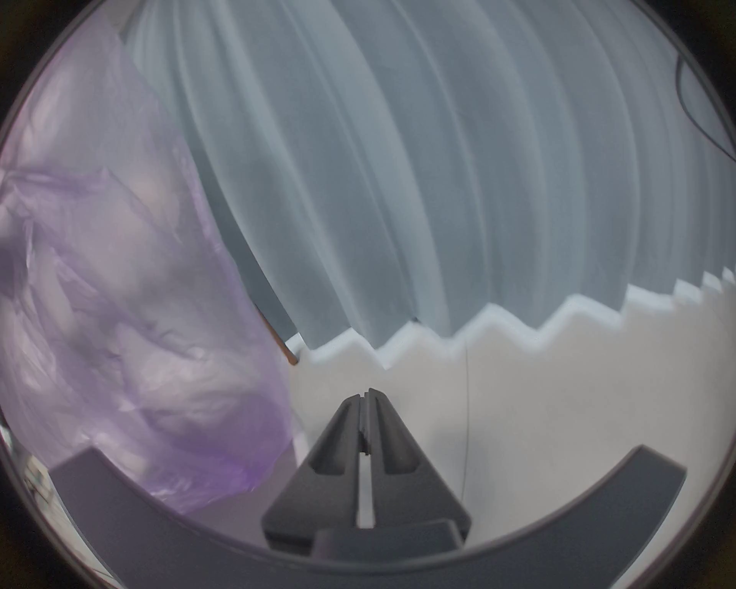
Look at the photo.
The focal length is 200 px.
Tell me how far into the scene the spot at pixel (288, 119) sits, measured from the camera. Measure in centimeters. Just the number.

26.4

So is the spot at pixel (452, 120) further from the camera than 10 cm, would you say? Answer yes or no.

Yes.

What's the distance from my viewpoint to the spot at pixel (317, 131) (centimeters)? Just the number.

29.2

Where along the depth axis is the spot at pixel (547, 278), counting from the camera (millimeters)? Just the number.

252

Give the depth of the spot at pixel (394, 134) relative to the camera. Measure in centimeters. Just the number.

22.4

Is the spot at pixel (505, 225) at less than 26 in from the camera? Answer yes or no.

Yes.

